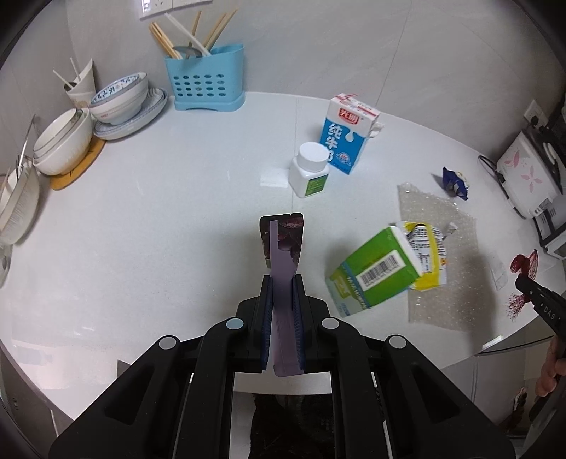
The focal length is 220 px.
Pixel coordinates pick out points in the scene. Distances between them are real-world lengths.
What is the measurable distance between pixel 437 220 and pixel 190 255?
379mm

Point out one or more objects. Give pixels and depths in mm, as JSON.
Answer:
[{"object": "upright blue milk carton", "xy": [348, 135], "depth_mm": 272}, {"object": "flat purple wrapper", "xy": [283, 247], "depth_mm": 127}, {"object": "white bottle", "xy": [310, 169], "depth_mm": 249}, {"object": "desk", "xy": [177, 212], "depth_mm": 271}, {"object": "blue utensil holder", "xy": [207, 82], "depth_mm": 326}]

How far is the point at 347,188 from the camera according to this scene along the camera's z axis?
0.310m

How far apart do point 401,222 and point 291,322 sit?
0.246m

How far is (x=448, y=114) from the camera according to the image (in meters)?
0.386

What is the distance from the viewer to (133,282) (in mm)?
221

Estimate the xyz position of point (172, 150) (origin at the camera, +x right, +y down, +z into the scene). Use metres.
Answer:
(-0.189, -0.142, 0.326)

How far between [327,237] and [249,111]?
0.989 feet

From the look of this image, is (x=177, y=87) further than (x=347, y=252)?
Yes

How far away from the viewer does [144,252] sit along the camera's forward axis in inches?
9.46

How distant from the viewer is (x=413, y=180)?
33.6 centimetres

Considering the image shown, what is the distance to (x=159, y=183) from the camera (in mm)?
292

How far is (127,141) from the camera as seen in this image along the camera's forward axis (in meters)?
0.339

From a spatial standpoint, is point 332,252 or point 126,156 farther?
point 126,156

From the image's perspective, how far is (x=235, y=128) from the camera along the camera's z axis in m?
0.359

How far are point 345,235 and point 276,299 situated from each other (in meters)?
0.177

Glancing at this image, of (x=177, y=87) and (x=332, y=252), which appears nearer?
(x=332, y=252)

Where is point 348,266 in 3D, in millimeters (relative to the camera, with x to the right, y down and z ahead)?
(56, 29, 175)
